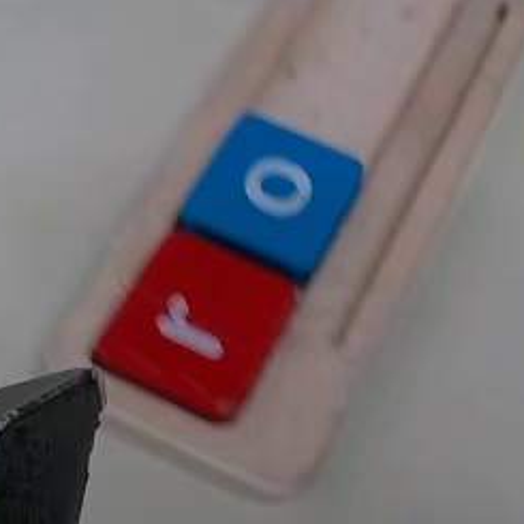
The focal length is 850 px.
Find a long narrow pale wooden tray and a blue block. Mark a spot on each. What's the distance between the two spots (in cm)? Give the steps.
Long narrow pale wooden tray: pixel (388, 45), depth: about 20.0 cm
Blue block: pixel (274, 195), depth: about 17.6 cm
Gap across the image: about 4.7 cm
Depth gap = 20.0 - 17.6 = 2.4 cm
Total distance = sqrt(gap across the image^2 + depth gap^2) = sqrt(4.7^2 + 2.4^2) = 5.3 cm
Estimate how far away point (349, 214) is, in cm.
18.0
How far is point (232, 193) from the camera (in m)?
0.176
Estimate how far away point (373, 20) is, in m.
0.203
